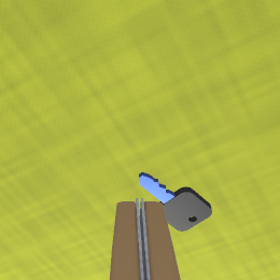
Measured in 3D, the distance from the key at pixel (178, 203) to the spot at (123, 185) is 1.1 inches.
The picture puts the key at pixel (178, 203) at a depth of 8.2 inches.
The spot at (272, 136) sits 7.5 inches from the camera.
For the spot at (274, 117) versus the spot at (214, 15), the deeper object is the spot at (274, 117).
